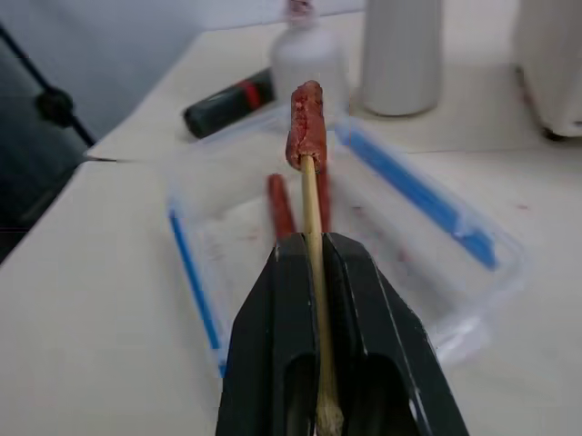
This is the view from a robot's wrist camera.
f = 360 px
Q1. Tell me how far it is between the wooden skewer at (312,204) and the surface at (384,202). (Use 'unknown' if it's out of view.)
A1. roughly 179 millimeters

